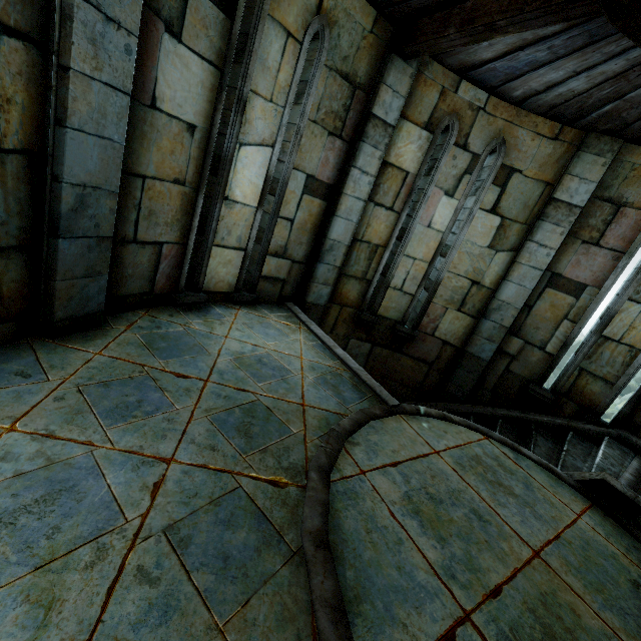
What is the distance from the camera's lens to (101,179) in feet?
8.35

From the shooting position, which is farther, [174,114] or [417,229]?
[417,229]

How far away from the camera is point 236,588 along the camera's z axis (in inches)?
62.4

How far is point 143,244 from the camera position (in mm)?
3357

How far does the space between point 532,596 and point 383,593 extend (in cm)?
113

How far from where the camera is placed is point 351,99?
4.42 metres

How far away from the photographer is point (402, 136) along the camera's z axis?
500cm

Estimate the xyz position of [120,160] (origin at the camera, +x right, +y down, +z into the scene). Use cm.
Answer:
(-164, -131, 262)

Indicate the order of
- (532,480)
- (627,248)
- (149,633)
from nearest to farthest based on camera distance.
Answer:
(149,633) → (532,480) → (627,248)

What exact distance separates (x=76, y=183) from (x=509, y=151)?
19.6 ft

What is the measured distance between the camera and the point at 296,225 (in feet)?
16.1

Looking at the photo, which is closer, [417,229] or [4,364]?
[4,364]

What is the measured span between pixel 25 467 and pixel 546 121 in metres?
7.33

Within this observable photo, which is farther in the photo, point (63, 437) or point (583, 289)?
point (583, 289)

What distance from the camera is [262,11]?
3.23 meters

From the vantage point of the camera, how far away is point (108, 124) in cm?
242

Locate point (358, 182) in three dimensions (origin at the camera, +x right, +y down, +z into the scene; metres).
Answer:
(0.58, -2.12, 4.93)

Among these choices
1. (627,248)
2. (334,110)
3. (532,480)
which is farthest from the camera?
(627,248)

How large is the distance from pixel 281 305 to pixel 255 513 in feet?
12.4

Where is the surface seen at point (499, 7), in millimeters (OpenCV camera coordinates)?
(1685, -2951, 3021)

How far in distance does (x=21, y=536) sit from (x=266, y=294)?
402 cm

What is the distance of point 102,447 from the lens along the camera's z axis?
201cm

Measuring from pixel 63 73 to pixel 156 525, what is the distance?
9.26 ft
